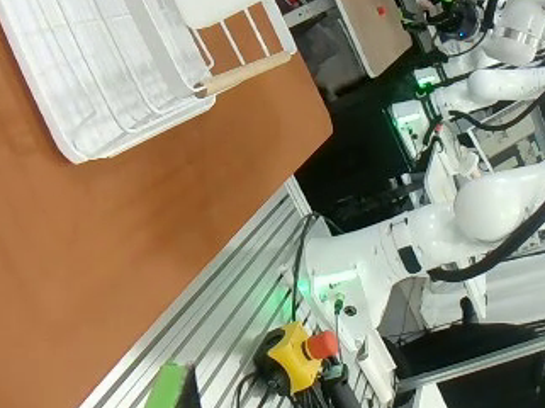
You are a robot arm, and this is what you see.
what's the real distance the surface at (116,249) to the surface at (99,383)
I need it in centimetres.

about 13 centimeters

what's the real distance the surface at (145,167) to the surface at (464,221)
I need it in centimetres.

about 54 centimeters

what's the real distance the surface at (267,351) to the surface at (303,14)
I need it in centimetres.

about 151 centimeters

